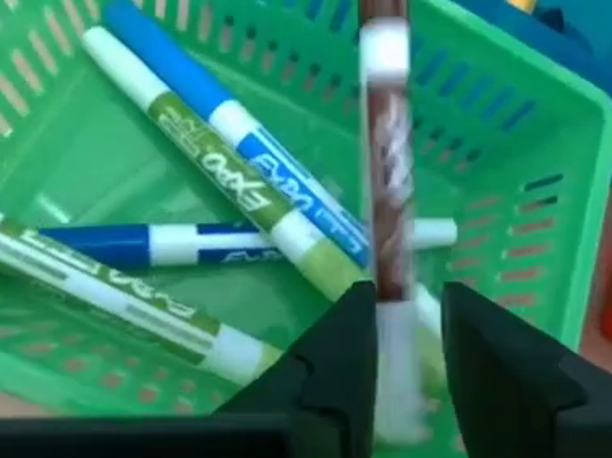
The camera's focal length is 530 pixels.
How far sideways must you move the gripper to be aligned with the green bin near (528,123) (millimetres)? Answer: Roughly 39 mm to the right for the green bin near (528,123).
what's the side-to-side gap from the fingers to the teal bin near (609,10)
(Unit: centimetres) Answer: Estimate: 10.6 cm to the right.
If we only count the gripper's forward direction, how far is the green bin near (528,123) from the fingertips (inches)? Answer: That'd be 2.0 in.
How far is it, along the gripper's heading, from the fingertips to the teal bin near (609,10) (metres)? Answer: 0.159 m more.
